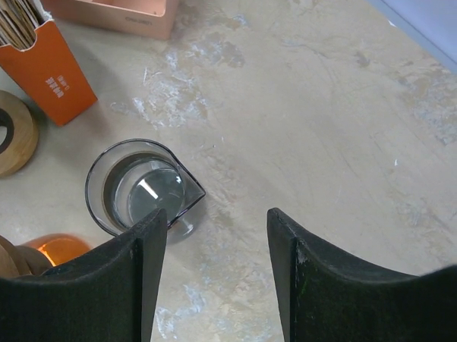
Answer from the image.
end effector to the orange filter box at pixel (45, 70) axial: 15.9 cm.
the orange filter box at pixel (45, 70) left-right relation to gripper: Left.
